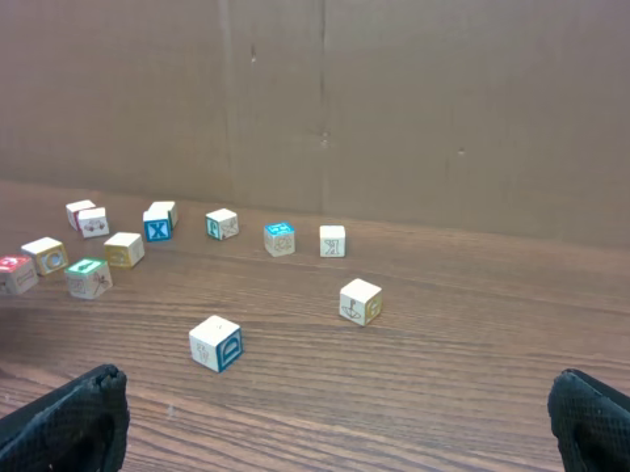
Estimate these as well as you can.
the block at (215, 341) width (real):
0.04 meters
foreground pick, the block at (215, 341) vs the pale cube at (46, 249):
The block
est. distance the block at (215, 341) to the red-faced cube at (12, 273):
0.26 meters
